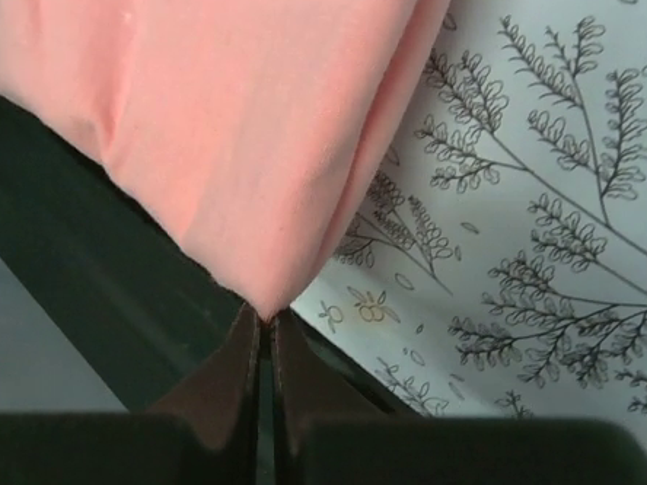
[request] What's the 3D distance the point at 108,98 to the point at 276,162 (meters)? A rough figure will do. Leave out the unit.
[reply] 0.08
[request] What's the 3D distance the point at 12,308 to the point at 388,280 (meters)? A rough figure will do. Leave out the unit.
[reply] 0.33
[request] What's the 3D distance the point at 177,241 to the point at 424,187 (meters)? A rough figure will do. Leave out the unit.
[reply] 0.08
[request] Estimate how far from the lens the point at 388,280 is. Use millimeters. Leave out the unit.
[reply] 171
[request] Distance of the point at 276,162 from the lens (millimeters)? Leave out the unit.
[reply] 139
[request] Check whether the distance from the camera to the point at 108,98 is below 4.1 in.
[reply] No.
